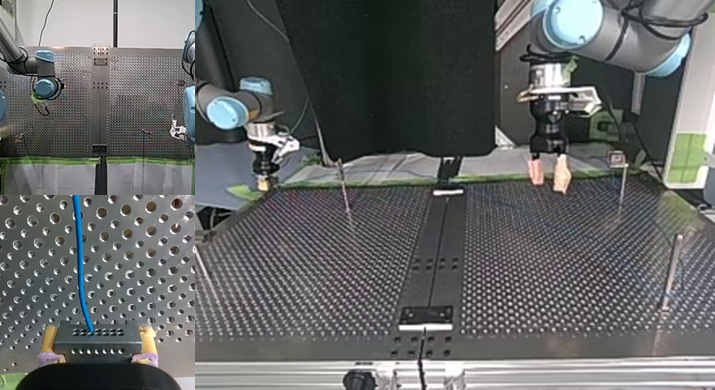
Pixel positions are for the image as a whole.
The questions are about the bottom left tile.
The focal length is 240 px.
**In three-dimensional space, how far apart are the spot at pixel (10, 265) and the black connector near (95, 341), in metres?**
0.158 metres.

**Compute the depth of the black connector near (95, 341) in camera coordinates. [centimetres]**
11.4 centimetres.

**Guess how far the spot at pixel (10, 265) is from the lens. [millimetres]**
238 millimetres.

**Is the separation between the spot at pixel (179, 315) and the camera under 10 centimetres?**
No.

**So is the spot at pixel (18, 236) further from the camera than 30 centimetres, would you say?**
No.

